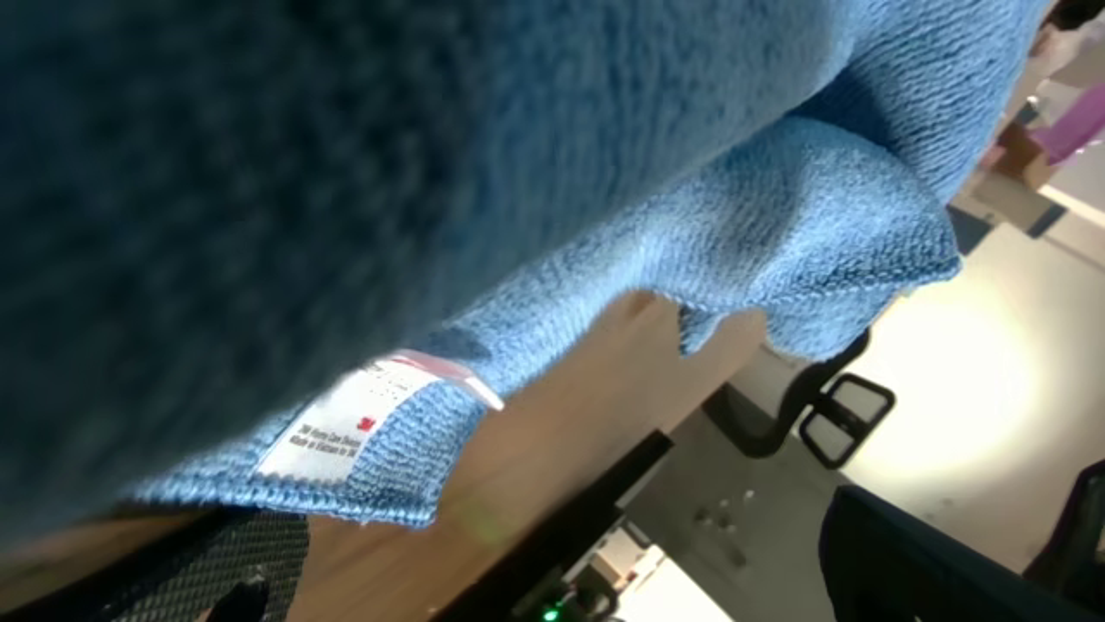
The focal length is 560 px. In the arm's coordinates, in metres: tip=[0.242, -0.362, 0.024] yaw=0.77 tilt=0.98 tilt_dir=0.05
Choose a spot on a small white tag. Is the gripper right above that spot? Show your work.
Small white tag: pixel (320, 443)
Going straight down, the gripper lands at: (432, 396)
Error right in the picture ≈ -0.019 m
Error up in the picture ≈ 0.012 m (measured in the arm's xy plane; from this camera angle, the point appears below the landing spot)
Picture right, in the arm's axes = (cos(yaw), sin(yaw)) = (cos(0.77), sin(0.77)) = (0.718, 0.696)
Picture up, in the arm's axes = (-sin(yaw), cos(yaw)) = (-0.696, 0.718)
Move = error right * picture right + error up * picture up = -0.019 * (0.718, 0.696) + 0.012 * (-0.696, 0.718) = (-0.022, -0.005) m
Target = tip + move = (0.242, -0.362) + (-0.022, -0.005) = (0.220, -0.367) m
Distance to move = sqrt((-0.022)^2 + (-0.005)^2) = 0.023 m
Lined up (within 0.02 m)? 0.023 >= 0.02, so no
